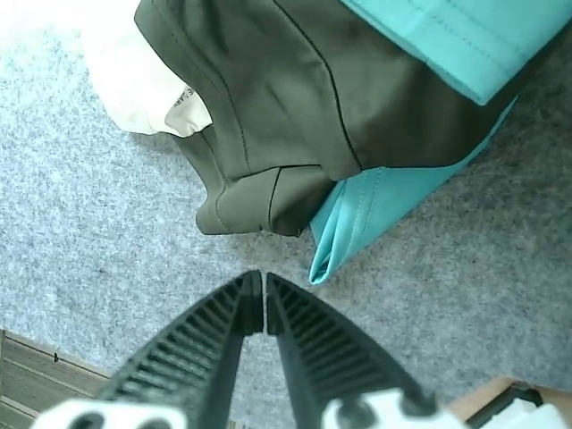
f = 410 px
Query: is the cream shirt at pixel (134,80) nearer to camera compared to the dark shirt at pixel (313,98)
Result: No
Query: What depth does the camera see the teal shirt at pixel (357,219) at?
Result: 19.0cm
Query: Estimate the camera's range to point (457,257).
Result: 19.9cm
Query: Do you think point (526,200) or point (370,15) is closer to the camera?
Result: Point (370,15)
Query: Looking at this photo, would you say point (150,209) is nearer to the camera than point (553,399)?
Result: No
